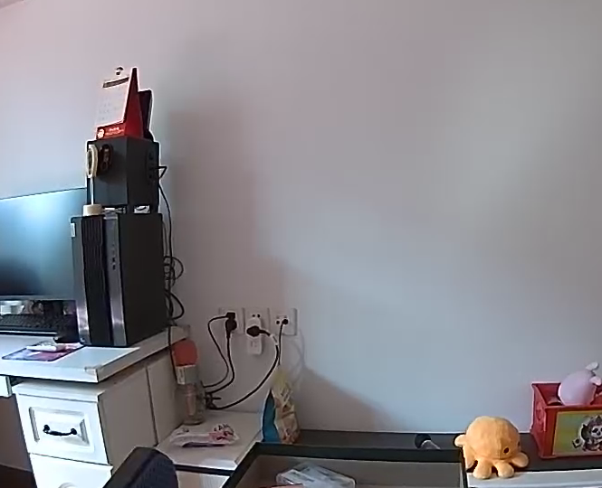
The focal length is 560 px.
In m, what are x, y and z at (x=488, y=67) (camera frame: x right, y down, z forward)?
(0.552, -0.554, 1.586)

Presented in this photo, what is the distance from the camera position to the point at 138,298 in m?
1.591

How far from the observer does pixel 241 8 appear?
5.801ft

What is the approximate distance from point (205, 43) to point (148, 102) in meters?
0.295

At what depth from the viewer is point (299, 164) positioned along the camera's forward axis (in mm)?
1720

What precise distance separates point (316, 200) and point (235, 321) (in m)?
0.461

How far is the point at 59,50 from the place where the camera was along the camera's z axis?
1947mm

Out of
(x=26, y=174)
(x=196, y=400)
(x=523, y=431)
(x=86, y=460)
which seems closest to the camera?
(x=86, y=460)

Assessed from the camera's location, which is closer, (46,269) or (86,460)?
(86,460)

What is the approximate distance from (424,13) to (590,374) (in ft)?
3.981

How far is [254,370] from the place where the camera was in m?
1.747

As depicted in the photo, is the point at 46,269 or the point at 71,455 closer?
the point at 71,455

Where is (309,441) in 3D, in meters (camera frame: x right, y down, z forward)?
(0.013, 0.595, 1.620)

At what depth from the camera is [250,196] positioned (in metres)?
1.757

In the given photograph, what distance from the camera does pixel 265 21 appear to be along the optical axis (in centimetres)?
174.8

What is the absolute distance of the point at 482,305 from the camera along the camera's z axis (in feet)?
5.234

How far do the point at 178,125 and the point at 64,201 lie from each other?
455 mm

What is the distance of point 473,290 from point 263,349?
2.208 ft

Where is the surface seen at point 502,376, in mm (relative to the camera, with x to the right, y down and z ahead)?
(608, 402, 1582)

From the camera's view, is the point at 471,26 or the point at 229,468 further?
the point at 471,26

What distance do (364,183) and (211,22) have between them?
0.778 meters

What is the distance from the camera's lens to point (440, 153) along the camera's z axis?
162.1cm

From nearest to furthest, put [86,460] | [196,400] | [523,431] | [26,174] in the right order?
[86,460] → [523,431] → [196,400] → [26,174]
